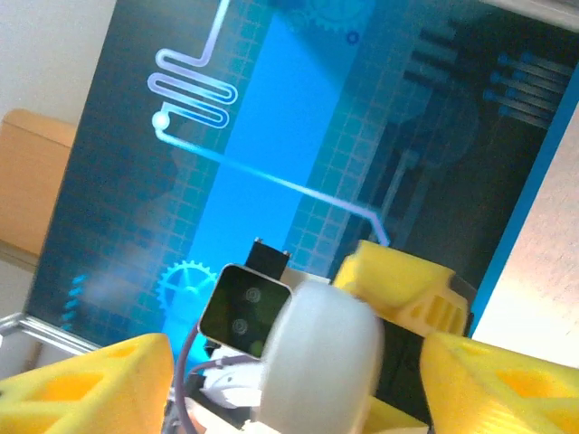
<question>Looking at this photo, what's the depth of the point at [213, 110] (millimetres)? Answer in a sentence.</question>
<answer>The point at [213, 110] sits about 765 millimeters away.</answer>
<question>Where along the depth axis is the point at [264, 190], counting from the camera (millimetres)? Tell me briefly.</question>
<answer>Roughly 766 millimeters.</answer>
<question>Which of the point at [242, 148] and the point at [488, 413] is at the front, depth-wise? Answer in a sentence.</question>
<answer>The nearer one is the point at [488, 413].</answer>
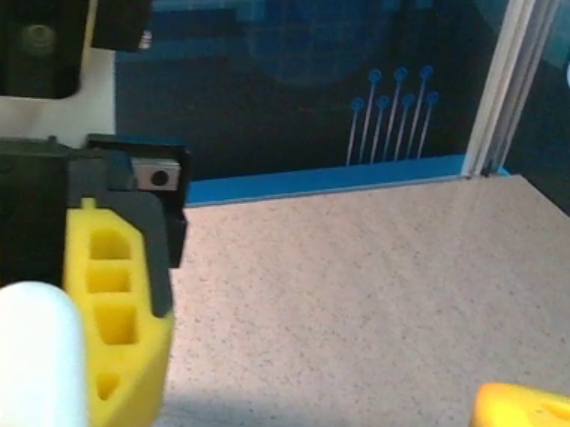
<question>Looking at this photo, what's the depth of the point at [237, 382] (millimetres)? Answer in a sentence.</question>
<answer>The point at [237, 382] sits about 519 millimeters away.</answer>
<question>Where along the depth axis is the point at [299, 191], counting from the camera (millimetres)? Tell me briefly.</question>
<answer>Roughly 796 millimeters.</answer>
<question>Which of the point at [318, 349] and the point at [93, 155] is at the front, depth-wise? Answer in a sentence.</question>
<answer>The nearer one is the point at [93, 155].</answer>
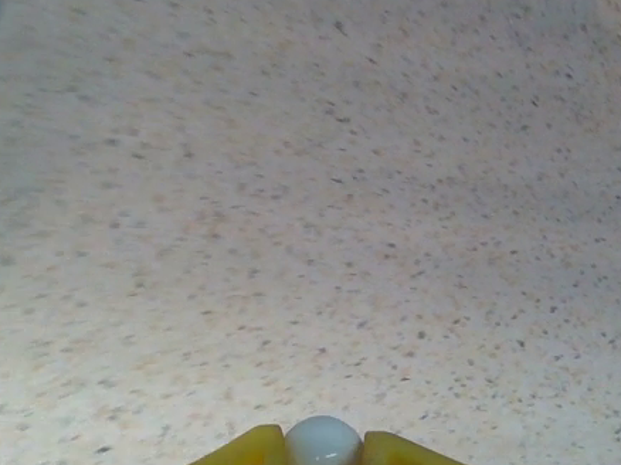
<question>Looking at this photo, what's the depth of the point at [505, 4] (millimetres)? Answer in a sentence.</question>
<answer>The point at [505, 4] sits about 260 millimeters away.</answer>
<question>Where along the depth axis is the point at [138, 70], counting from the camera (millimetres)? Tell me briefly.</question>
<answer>Roughly 237 millimeters.</answer>
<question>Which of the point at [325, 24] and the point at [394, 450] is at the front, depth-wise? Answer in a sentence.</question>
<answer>The nearer one is the point at [394, 450].</answer>
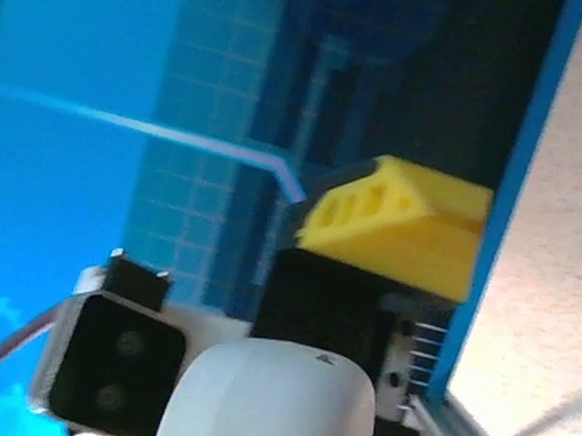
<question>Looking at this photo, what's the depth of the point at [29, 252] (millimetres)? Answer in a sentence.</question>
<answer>The point at [29, 252] sits about 725 millimeters away.</answer>
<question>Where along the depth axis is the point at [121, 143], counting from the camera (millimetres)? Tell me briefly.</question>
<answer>Roughly 720 millimeters.</answer>
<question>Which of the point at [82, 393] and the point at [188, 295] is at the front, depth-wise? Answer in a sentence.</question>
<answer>The nearer one is the point at [82, 393].</answer>
